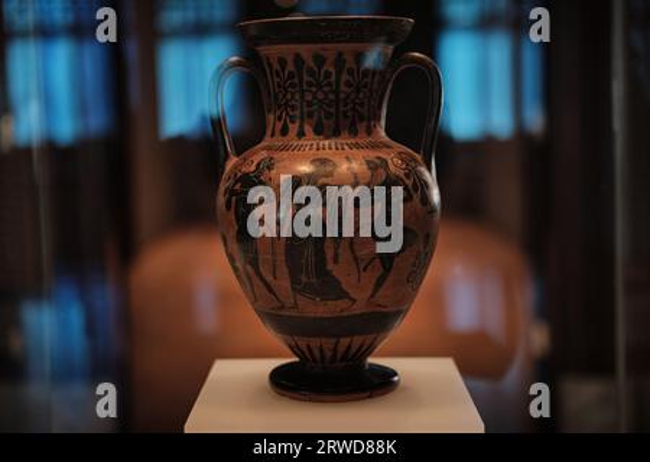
**Is the separation between the amphora pedestal base located at (x=332, y=381) and the camera under 0.8 m?
1: No
2: Yes**
1

**Estimate the camera's range to the amphora neck located at (x=325, y=90).
1: 0.8 m
2: 1.7 m**
2

**What's the spatial distance between the amphora neck located at (x=325, y=90) and the white display pedestal located at (x=384, y=413)?
1: 0.3 m
2: 0.5 m**
1

**Where along the depth axis is the ceramic vessel located at (x=324, y=155), counting from the camera?
1: 7.2 m
2: 15.0 m
3: 1.6 m
4: 3.4 m**
3

**depth from camera for the white display pedestal located at (x=384, y=413)
1: 2.4 m
2: 1.7 m**
2

**How far does pixel (x=273, y=244) lie from the point of view of this shot?
1: 1.1 m
2: 2.5 m
3: 1.6 m**
3

**Is pixel (x=6, y=137) out past 4 m from the camera?
1: Yes
2: No**
2

**Tell me the distance between the camera and pixel (x=49, y=139).
1: 0.9 m
2: 1.9 m**
2

